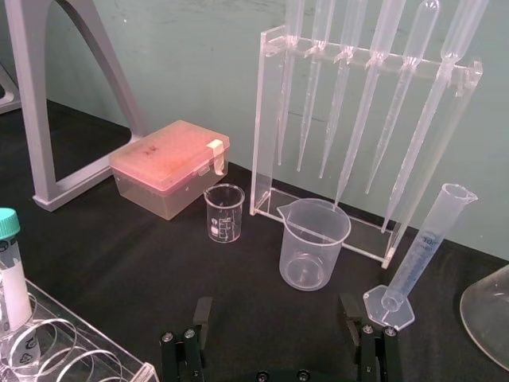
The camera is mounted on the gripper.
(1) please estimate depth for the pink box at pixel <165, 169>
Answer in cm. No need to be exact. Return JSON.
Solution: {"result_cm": 33}
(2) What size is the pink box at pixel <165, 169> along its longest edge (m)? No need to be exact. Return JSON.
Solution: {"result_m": 0.14}
